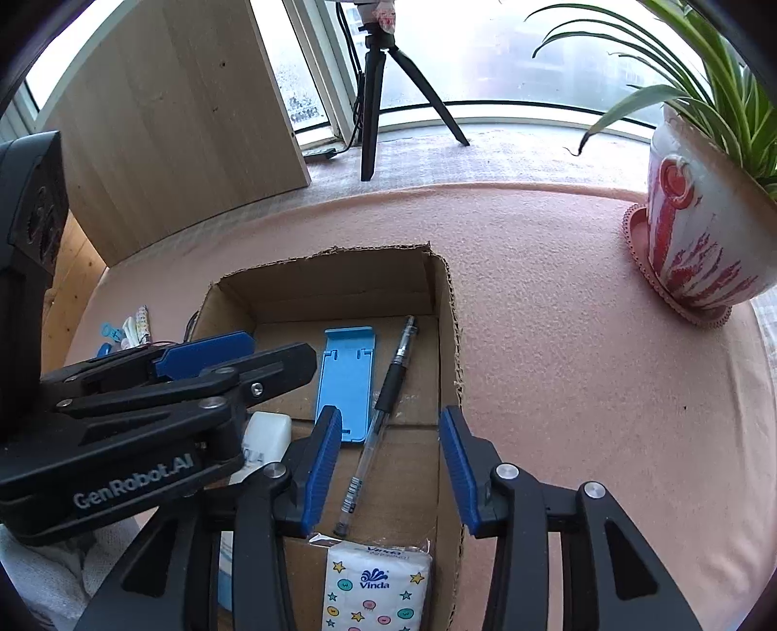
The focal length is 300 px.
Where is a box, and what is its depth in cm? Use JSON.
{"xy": [287, 301], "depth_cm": 21.4}
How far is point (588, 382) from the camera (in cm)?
17.0
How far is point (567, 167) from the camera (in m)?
0.277
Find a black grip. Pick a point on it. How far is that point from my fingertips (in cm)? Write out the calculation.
Where the fingertips would meet: pixel (392, 419), depth ≈ 12.9 cm
Black grip: pixel (392, 384), depth ≈ 18.5 cm
Forward = object depth - fingertip depth = 18.5 - 12.9 = 5.6 cm
Right of the fingertips ≈ 0.1 cm
Down from the fingertips ≈ -0.7 cm
Total distance = √(forward² + right² + down²) = √(5.6² + 0.1² + (-0.7)²) = 5.6 cm
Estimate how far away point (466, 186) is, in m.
0.276
